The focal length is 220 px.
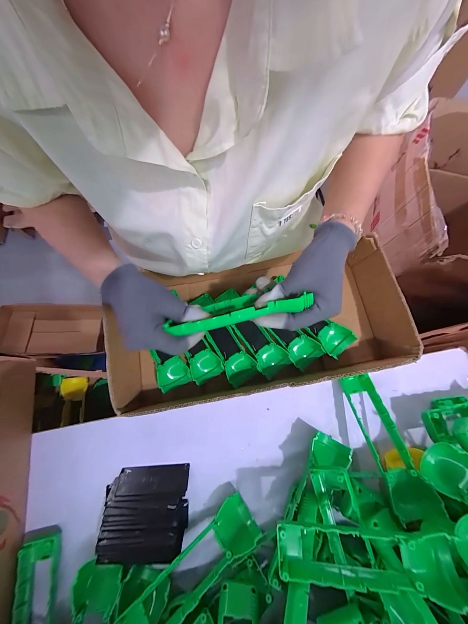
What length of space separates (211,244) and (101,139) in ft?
0.388

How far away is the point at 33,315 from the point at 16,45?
1151 millimetres

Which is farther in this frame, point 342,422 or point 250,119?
point 342,422

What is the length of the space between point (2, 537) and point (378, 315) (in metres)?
0.559

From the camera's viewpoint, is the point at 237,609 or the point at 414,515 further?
the point at 414,515

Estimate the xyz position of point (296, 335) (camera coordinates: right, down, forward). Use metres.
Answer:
(0.106, 0.040, 0.366)

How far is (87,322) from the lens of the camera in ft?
3.550

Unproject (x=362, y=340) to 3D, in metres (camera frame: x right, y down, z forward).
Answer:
(0.220, 0.048, 0.368)

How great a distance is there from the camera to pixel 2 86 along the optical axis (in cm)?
13.8

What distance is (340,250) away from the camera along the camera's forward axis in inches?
9.04

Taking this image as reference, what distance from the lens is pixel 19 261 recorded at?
3.616 ft

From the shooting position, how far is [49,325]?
0.985 meters

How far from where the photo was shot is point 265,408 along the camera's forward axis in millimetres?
321

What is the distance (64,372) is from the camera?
0.427 m

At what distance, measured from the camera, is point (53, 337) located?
3.203ft

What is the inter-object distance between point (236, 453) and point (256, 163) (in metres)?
0.342

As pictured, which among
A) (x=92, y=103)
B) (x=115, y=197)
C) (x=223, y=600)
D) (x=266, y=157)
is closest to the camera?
(x=92, y=103)

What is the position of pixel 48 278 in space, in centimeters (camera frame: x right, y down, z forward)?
(-91.3, -16.5, 106.0)

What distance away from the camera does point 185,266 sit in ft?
0.876

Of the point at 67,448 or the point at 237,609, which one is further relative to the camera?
the point at 67,448

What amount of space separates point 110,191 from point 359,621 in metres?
0.446

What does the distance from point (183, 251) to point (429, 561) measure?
395 millimetres

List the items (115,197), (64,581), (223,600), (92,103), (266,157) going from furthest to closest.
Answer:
1. (64,581)
2. (223,600)
3. (115,197)
4. (266,157)
5. (92,103)
